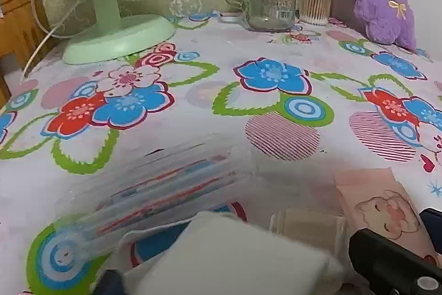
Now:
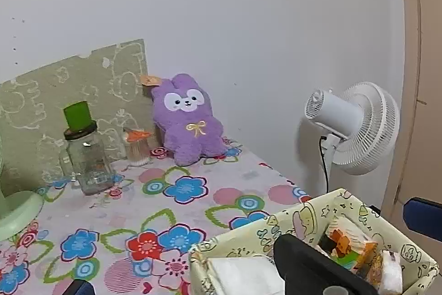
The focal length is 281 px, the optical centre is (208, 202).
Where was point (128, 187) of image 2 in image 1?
[316, 37]
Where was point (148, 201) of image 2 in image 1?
[358, 59]
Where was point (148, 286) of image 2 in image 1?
[427, 161]
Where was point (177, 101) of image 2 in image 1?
out of view
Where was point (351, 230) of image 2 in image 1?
out of view
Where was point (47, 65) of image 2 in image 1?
out of view
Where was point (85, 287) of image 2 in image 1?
on the gripper
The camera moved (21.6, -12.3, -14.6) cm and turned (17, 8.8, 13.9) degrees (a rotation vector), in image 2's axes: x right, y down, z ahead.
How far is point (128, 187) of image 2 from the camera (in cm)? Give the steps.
In image 1: (316, 37)
Lens distortion: too large to triangulate
Depth by eye ≈ 56.2 cm
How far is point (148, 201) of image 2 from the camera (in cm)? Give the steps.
In image 1: (358, 59)
Lens distortion: too large to triangulate
Depth by eye ≈ 50.7 cm
